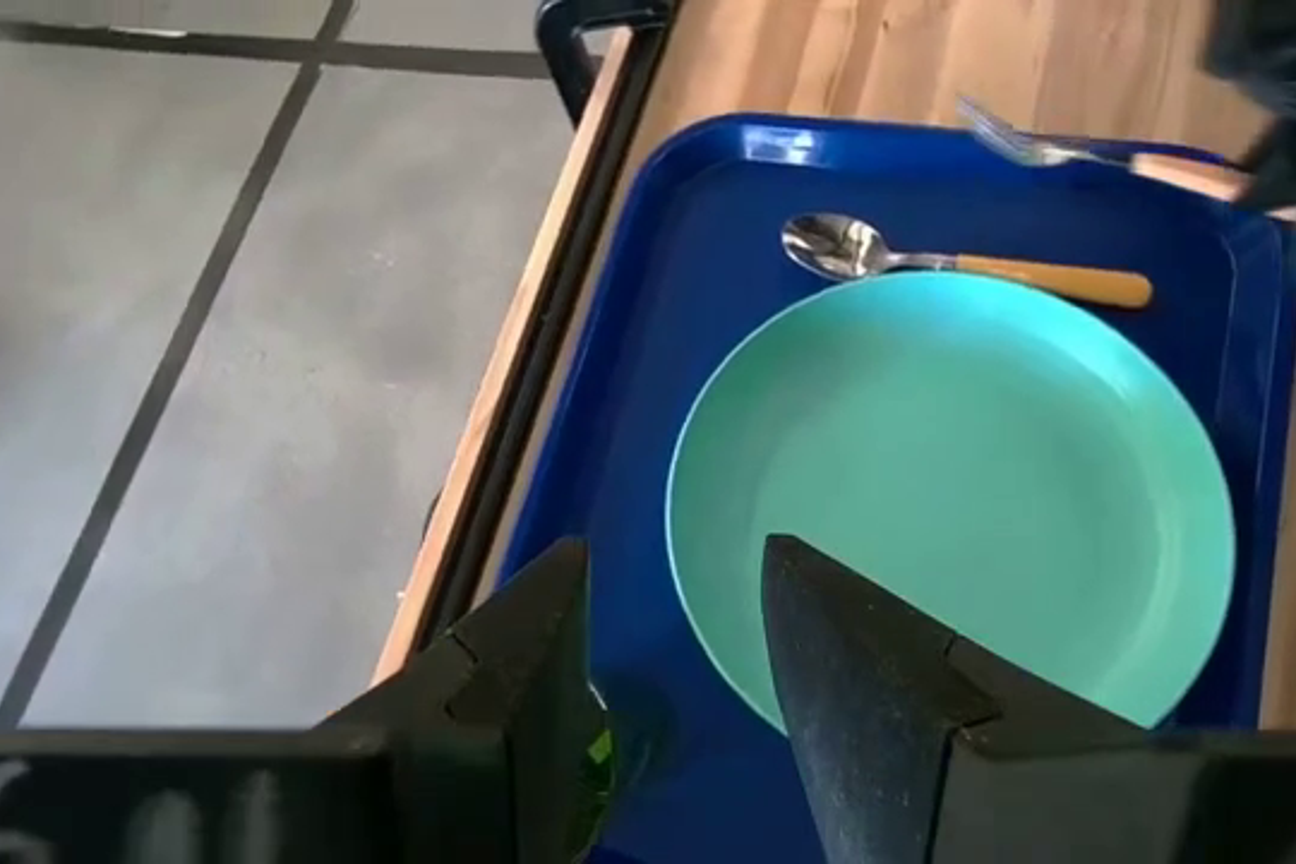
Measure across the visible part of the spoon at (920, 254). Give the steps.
Real size ≈ 19.2 cm
Endpoints: (784, 242), (1145, 276)
Size in the image = √((1145 − 784)² + (276 − 242)²) = 363 px
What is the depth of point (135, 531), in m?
1.671
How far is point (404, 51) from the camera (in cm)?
195.2
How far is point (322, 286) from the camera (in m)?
1.759
